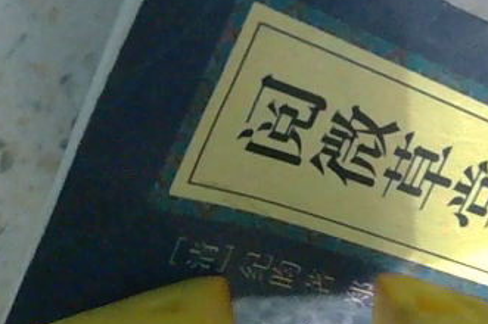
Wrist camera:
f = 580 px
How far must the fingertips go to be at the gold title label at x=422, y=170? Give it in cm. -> 3.0 cm
